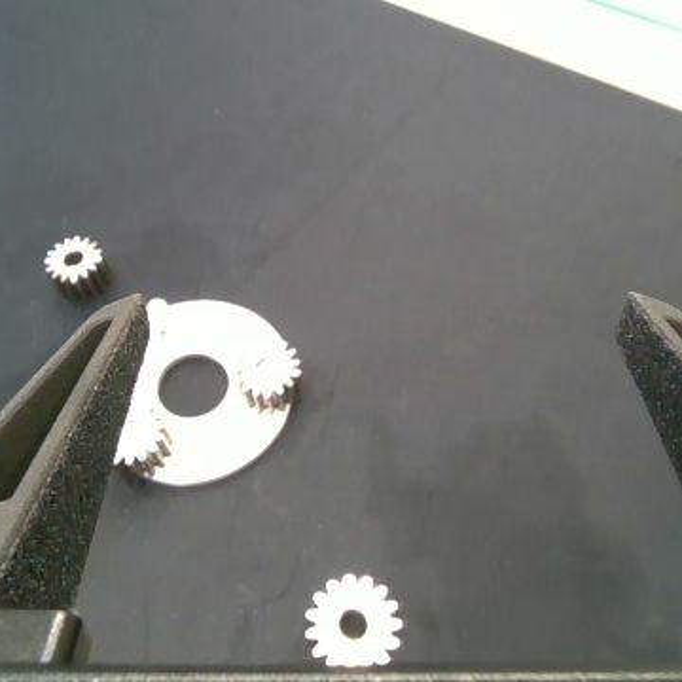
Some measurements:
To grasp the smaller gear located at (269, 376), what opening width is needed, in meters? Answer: 0.040 meters.
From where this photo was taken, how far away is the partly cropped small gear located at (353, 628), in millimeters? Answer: 343 millimeters.
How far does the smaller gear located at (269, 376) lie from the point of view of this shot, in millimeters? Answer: 406 millimeters.
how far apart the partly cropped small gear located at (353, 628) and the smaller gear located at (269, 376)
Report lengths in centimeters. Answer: 16.0 centimeters.
